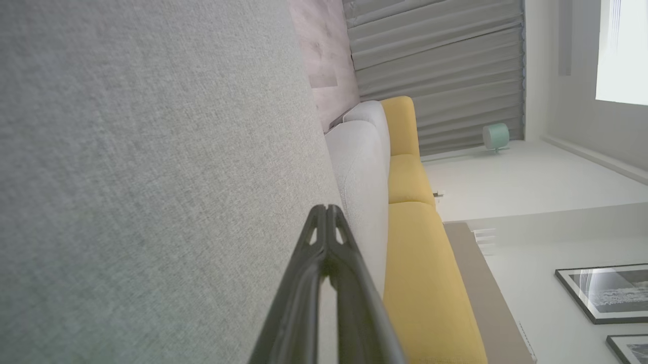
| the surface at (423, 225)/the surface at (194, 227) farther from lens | The surface at (423, 225) |
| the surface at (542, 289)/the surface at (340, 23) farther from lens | The surface at (340, 23) |
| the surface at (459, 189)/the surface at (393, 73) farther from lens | The surface at (393, 73) |
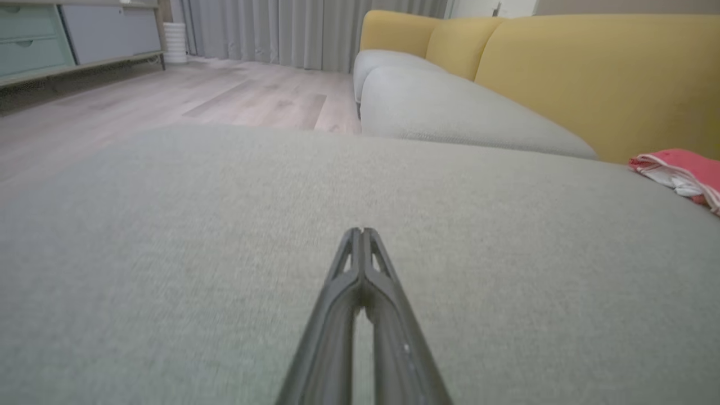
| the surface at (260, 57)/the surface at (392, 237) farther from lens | The surface at (260, 57) |
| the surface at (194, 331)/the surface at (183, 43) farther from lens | The surface at (183, 43) |
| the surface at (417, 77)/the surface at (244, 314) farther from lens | The surface at (417, 77) |
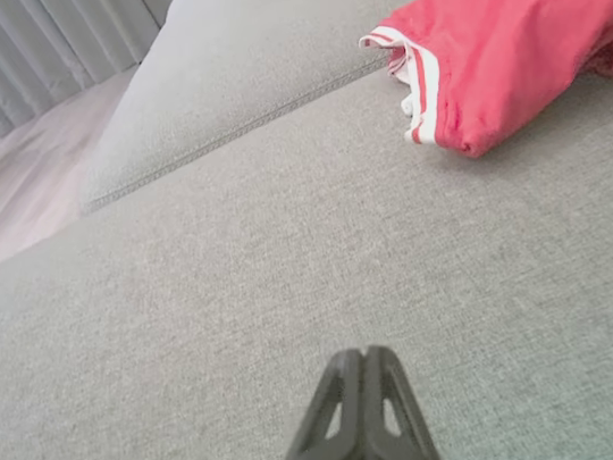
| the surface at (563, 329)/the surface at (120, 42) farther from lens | The surface at (120, 42) |
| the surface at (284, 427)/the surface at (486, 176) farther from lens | The surface at (486, 176) |
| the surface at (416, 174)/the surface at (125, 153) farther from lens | The surface at (125, 153) |
